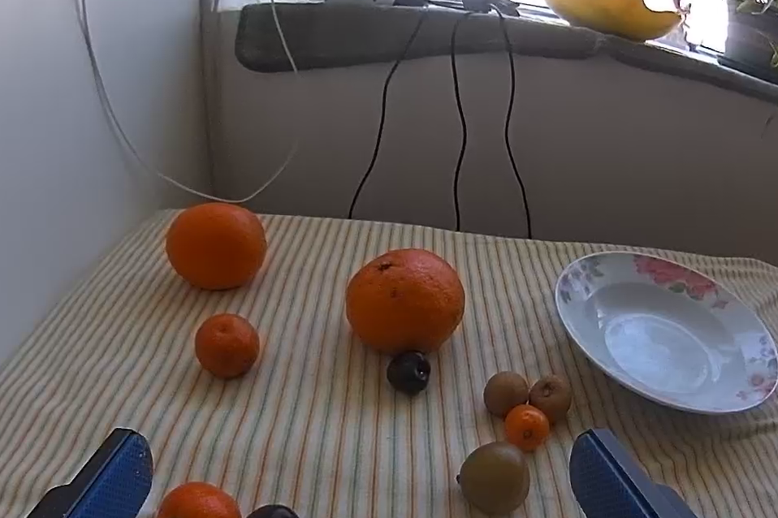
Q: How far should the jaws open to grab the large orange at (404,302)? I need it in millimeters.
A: It's about 71 millimeters across.
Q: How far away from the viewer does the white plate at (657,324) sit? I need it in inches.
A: It's roughly 13 inches from the lens.
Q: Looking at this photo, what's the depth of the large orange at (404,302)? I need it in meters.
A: It's about 0.28 meters away.
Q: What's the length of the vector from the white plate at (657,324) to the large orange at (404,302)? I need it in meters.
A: I get 0.20 meters.
